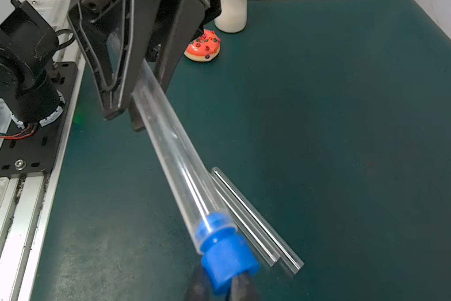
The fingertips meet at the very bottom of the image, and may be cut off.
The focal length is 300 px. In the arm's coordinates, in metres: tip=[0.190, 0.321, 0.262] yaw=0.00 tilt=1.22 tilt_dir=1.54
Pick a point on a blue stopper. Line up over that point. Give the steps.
Blue stopper: pixel (223, 260)
Spot straight below the gripper: (216, 285)
Offset right in the picture ~ 0.001 m
Offset up in the picture ~ 0.004 m
Picture right, in the arm's axes = (cos(yaw), sin(yaw)) = (cos(0.00), sin(0.00)) = (1.000, 0.000)
Picture up, in the arm's axes = (-sin(yaw), cos(yaw)) = (0.000, 1.000)
Move = offset right * picture right + offset up * picture up = 0.001 * (1.000, 0.000) + 0.004 * (0.000, 1.000) = (0.001, 0.004) m
New position = tip + move = (0.190, 0.321) + (0.001, 0.004) = (0.191, 0.325) m
Length of the move = sqrt(0.001**2 + 0.004**2) = 0.004 m
Lined up before moving (within 0.02 m)? 0.004 < 0.02, so yes
